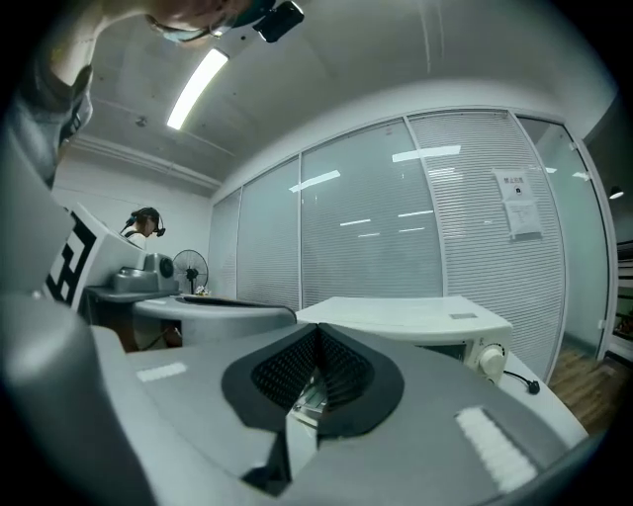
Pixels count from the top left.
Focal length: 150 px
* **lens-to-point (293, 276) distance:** 1.3 meters
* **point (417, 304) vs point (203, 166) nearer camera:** point (417, 304)
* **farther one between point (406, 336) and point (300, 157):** point (300, 157)
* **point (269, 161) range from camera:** 1.7 meters
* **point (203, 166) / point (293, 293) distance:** 3.0 meters
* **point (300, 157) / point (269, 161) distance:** 0.5 meters
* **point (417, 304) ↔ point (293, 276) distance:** 1.1 meters
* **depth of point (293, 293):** 1.3 meters
